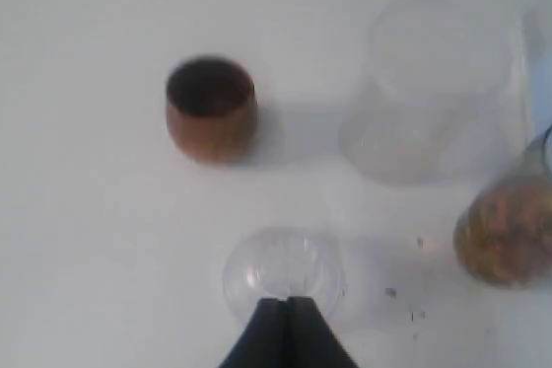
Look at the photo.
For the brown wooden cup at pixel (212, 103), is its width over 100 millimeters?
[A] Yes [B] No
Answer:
[B] No
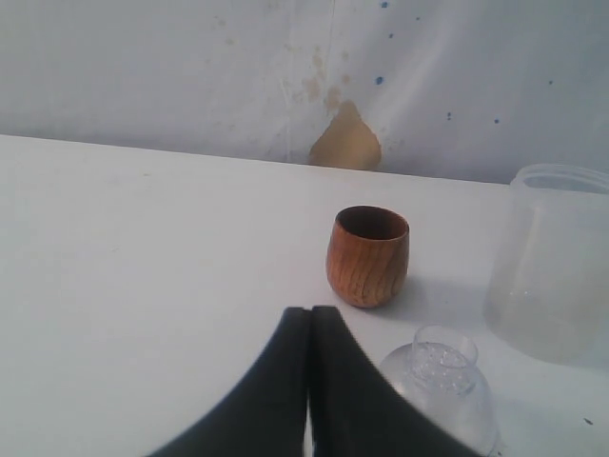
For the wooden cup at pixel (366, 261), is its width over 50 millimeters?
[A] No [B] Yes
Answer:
[B] Yes
